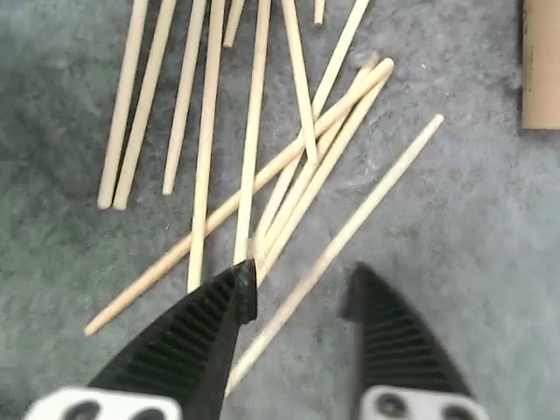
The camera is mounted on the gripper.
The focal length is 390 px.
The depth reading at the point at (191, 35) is 18 centimetres.
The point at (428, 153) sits 21 centimetres from the camera.
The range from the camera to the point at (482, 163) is 22 centimetres.
